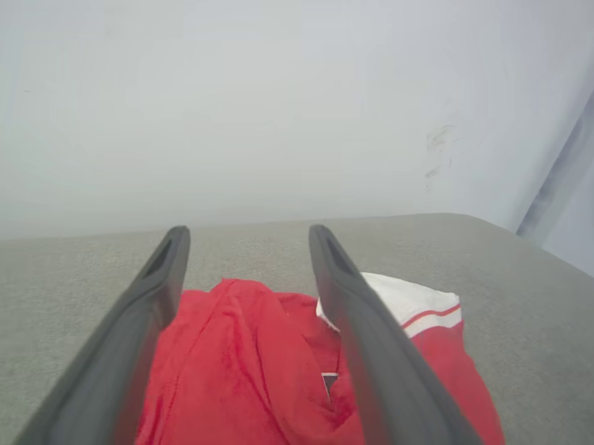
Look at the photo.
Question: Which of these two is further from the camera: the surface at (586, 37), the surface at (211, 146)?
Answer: surface at (586, 37)

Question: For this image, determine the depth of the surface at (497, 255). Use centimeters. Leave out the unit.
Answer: 50.8

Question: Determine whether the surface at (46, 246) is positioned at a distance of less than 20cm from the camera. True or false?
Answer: False

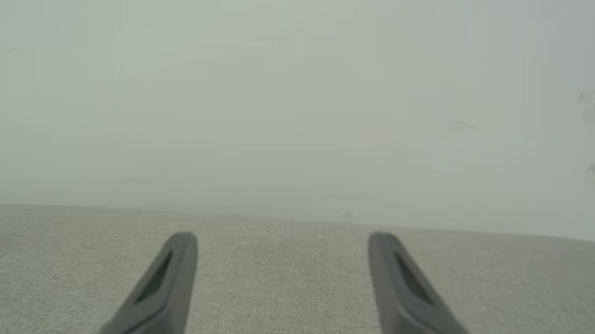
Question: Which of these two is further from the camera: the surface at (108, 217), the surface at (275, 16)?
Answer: surface at (275, 16)

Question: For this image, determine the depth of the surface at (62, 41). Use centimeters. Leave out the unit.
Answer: 63.5

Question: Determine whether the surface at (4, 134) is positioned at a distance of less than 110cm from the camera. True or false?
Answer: True

